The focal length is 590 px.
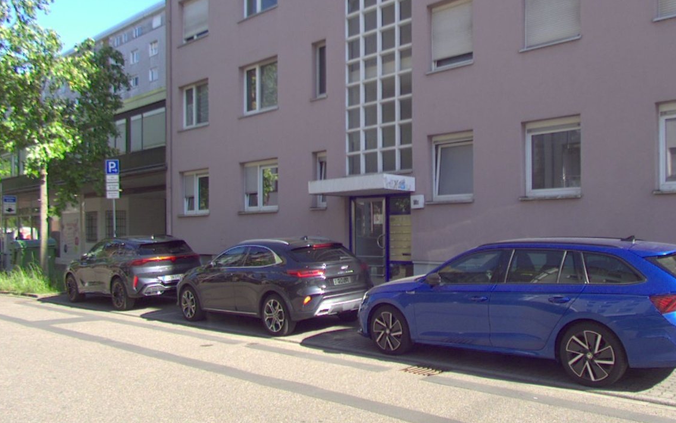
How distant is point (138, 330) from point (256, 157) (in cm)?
754

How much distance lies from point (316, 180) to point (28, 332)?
7.45m

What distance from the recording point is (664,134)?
955cm

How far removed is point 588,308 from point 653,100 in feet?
17.3

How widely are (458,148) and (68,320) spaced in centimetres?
867

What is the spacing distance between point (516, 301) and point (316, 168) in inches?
379

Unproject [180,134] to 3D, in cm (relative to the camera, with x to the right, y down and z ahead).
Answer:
(-515, -246, 1995)

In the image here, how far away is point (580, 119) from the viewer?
10549 mm

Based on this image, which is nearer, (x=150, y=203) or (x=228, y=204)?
(x=228, y=204)

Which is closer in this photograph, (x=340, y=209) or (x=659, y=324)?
(x=659, y=324)

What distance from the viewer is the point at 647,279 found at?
5542mm

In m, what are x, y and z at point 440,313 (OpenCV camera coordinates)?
(1.24, 1.20, 7.09)

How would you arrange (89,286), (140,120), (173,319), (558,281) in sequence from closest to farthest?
(558,281), (173,319), (89,286), (140,120)

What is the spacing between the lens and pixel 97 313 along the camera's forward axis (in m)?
13.6

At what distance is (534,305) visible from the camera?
245 inches

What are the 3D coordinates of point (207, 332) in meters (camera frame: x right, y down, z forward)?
(-2.24, 2.03, 10.36)

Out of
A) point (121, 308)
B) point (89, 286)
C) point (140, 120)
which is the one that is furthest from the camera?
point (140, 120)

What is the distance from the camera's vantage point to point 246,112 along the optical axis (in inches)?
701

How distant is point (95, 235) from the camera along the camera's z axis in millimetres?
29140

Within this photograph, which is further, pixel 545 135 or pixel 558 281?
pixel 545 135

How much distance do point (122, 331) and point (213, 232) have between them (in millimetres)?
8034

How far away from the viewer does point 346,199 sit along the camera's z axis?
572 inches

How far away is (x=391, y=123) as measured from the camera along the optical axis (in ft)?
44.4
